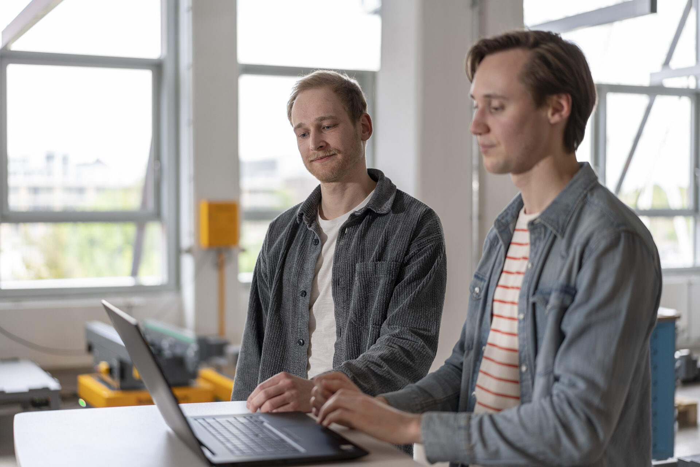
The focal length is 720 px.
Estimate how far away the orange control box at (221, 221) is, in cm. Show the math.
Opposite edges: (217, 201), (217, 247)
Actual span ~ 35.9 cm
Span in the image = 247 - 201 = 46 px
Depth = focal length * actual span / span in the image = 720 * 35.9 / 46 = 561.9 cm
